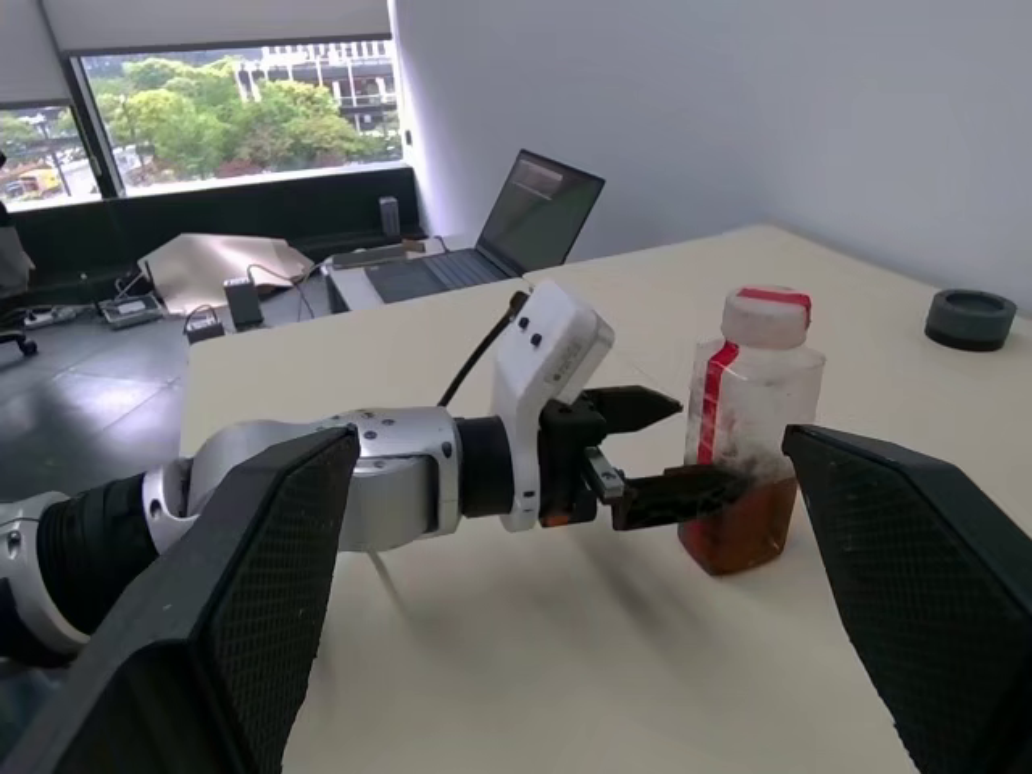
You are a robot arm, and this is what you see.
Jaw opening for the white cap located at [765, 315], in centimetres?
3.6
